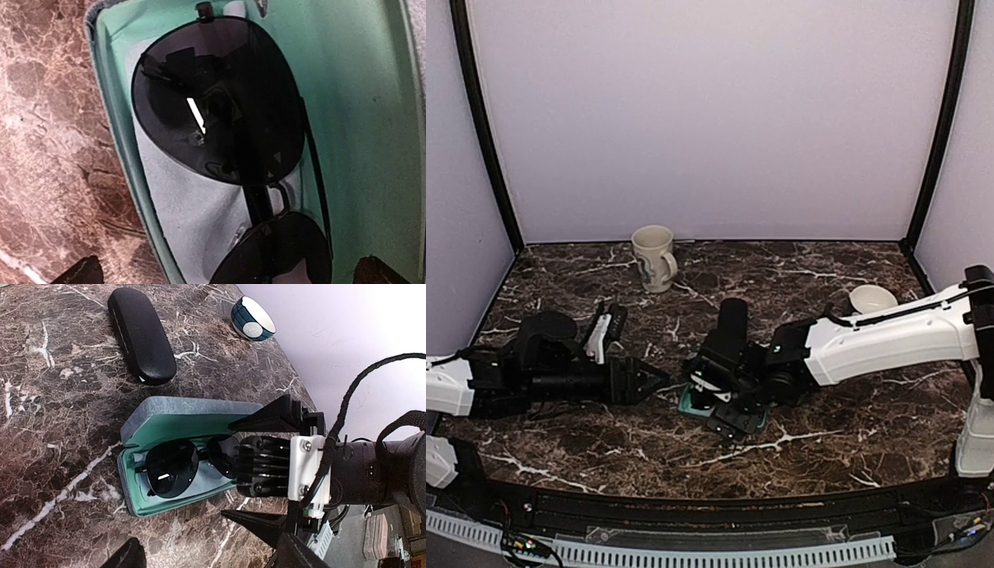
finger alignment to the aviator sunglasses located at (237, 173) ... right by 0.3 cm; up by 2.5 cm
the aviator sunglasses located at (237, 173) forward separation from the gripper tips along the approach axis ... 2.5 cm
